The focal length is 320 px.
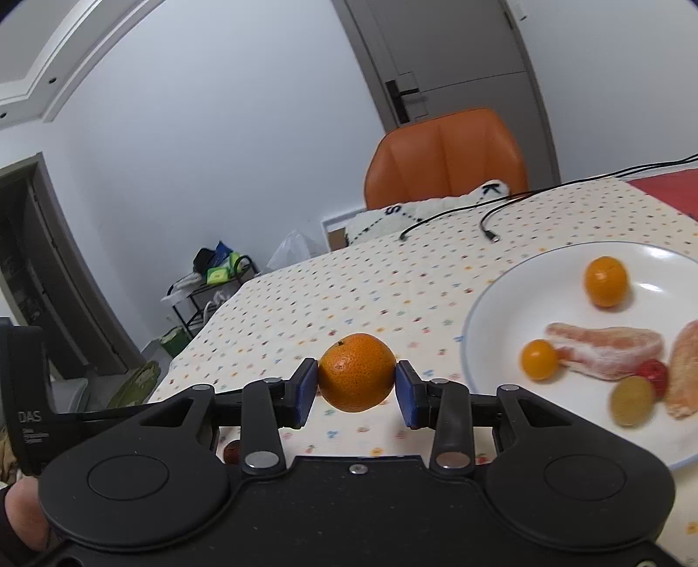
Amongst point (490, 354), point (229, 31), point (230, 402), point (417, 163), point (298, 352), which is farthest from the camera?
point (229, 31)

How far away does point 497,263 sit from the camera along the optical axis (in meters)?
0.329

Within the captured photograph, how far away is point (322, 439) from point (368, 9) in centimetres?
179.7

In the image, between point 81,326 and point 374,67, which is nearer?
point 374,67

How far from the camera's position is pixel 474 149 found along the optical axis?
0.779 m

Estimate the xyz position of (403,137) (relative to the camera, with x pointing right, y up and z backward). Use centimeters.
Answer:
(13.0, 45.0, -89.0)

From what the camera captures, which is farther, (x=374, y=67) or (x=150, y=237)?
(x=150, y=237)

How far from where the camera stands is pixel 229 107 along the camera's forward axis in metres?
1.501

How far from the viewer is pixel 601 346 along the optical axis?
15.2cm

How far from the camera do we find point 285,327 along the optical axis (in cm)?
37.6

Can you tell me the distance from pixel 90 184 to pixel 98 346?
4.580 ft

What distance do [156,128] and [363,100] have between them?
4.218ft

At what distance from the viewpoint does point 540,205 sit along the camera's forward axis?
42.5cm

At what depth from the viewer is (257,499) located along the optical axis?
4.6cm

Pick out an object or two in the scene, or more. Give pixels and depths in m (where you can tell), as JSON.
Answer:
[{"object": "round mandarin", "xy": [357, 372], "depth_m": 0.126}, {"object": "green grape", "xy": [631, 400]}, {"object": "white plate", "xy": [493, 301], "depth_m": 0.221}, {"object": "small red fruit", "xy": [653, 372]}]

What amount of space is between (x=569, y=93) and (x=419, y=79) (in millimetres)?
734

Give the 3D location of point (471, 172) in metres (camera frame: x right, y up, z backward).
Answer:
(0.304, 0.317, -0.809)

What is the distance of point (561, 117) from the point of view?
3.891ft
